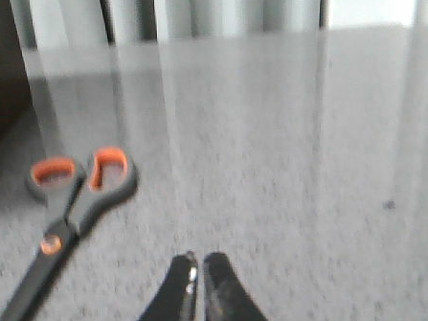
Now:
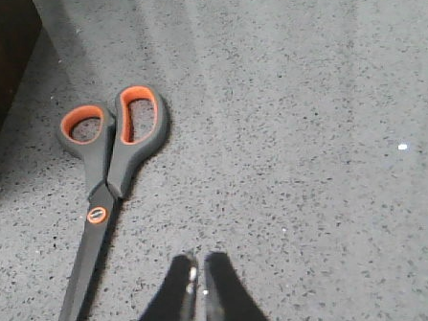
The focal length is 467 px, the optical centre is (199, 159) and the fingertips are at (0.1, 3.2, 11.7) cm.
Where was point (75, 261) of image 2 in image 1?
[18, 285]
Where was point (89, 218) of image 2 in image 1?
[42, 247]
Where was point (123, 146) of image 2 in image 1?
[89, 192]
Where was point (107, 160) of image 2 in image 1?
[71, 202]
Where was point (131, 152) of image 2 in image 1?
[96, 197]
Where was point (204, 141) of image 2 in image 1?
[167, 198]
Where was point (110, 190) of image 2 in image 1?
[69, 227]
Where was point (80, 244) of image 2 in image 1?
[28, 271]
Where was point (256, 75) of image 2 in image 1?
[223, 153]
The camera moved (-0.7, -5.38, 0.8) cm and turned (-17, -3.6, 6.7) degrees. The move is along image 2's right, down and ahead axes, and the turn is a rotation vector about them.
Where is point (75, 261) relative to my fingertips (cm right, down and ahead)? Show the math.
Same point in image 1: (18, 285)
Lens distortion: small
Without the rotation = (18, 285) rotated by (17, 3.6, -6.7) degrees = (64, 160)
Parallax in y = 160 - 261 = -101 px
Pixels from centre = 160 - 159 = 1 px
Depth = (focal length * move down - pixels from centre * move ahead) / parallax = (467 * (-5.38) - 1 * 0.8) / (-101) = (-2512.46 - 0.8) / (-101) = -2513.26 / (-101) = 24.9 cm
Right of the camera = (x - centre x) * depth / focal length = (75 - 199) * 24.9 / 467 = -6.6 cm
Down from the camera = (y - centre y) * depth / focal length = (261 - 159) * 24.9 / 467 = 5.4 cm
Offset = (right, down, depth) - fingertips = (-6.6, 5.4, 24.9) - (0.1, 3.2, 11.7) = (-6.7, 2.2, 13.2) cm
Would closing now pinch that exact spot? no
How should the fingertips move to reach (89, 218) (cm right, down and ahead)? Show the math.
Same point in image 1: (42, 247)
Lens distortion: small
Without the rotation = (42, 247) rotated by (17, 3.6, -6.7) degrees = (79, 123)
Parallax in y = 123 - 218 = -95 px
Pixels from centre = 123 - 159 = -36 px
Depth = (focal length * move down - pixels from centre * move ahead) / parallax = (467 * (-5.38) - (-36) * 0.8) / (-95) = (-2512.46 - (-28.8)) / (-95) = -2483.66 / (-95) = 26.1 cm
Right of the camera = (x - centre x) * depth / focal length = (89 - 199) * 26.1 / 467 = -6.1 cm
Down from the camera = (y - centre y) * depth / focal length = (218 - 159) * 26.1 / 467 = 3.3 cm
Offset = (right, down, depth) - fingertips = (-6.1, 3.3, 26.1) - (0.1, 3.2, 11.7) = (-6.2, 0.1, 14.4) cm
Would closing now pinch that exact spot? no
